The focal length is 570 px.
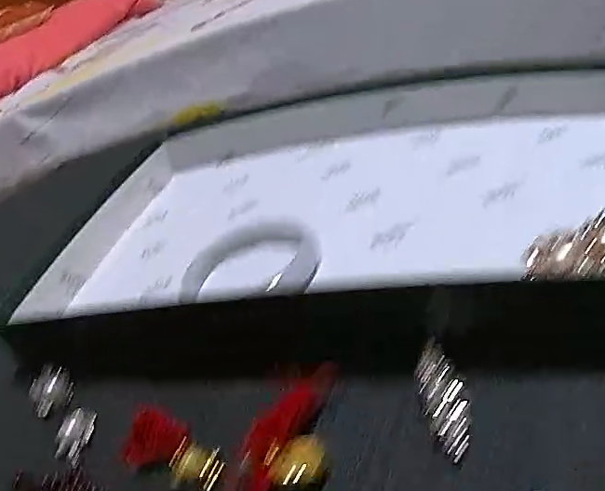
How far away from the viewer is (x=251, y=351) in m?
0.220

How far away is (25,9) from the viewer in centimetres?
146.5

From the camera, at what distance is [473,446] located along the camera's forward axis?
161 mm

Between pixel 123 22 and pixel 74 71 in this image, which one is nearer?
pixel 74 71

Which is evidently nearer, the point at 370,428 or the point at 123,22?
the point at 370,428

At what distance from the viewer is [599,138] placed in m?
0.292

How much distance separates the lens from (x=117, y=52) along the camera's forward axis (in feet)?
2.987

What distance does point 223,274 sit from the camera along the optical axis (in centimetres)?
28.8

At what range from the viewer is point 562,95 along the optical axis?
31.9 centimetres

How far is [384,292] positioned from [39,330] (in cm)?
17.4

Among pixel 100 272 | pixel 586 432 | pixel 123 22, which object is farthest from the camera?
pixel 123 22

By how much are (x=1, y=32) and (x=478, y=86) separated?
1506 mm

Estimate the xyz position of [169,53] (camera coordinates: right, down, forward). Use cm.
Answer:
(-16.9, -24.0, 67.2)

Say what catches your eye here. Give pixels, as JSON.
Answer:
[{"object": "silvery strand", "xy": [444, 405]}]

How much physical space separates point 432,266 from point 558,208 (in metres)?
0.069

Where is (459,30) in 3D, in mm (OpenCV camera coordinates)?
(142, -218, 524)

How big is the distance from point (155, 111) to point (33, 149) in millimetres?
250

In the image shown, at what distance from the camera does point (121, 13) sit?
5.253 feet
